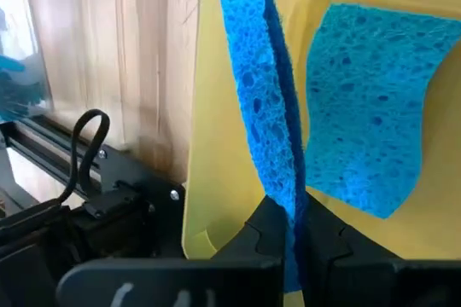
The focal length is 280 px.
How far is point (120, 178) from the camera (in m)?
0.275
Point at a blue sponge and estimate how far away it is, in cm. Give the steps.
Pixel: (379, 49)
Edges: (307, 80), (422, 119)
Size in pixels = √((422 - 307)² + (119 - 80)²) = 121 px
Actual size ≈ 6.3 cm
Depth = focal length · actual size / size in pixels = 280 · 6.3 / 121 = 14.6 cm
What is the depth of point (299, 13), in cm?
16.6
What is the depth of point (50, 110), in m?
0.351
